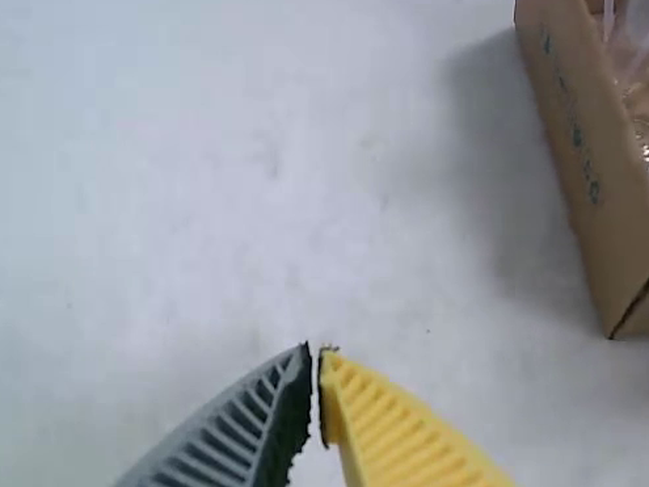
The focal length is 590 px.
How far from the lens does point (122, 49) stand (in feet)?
0.952

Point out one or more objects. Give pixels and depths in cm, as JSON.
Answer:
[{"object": "box", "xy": [584, 164], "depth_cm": 19.0}]

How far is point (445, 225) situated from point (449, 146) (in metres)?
0.036

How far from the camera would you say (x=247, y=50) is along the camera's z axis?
27.6 cm

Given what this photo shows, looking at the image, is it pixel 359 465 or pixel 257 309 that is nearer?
pixel 359 465

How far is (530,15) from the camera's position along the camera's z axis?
0.237 meters

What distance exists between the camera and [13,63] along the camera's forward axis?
29.7 cm

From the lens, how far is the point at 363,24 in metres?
0.273

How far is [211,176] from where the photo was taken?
23.8 centimetres

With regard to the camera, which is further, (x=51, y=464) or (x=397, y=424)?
(x=51, y=464)

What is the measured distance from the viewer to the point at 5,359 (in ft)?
0.687

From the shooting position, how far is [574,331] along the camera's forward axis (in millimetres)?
180

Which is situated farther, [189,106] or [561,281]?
[189,106]

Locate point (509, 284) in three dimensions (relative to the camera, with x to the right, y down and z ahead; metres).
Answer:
(0.061, 0.013, 0.192)

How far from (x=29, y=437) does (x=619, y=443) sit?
18.0 cm

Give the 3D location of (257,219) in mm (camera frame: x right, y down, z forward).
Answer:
(-25, -9, 223)

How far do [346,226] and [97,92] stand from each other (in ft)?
0.463

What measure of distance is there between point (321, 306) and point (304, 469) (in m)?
0.052
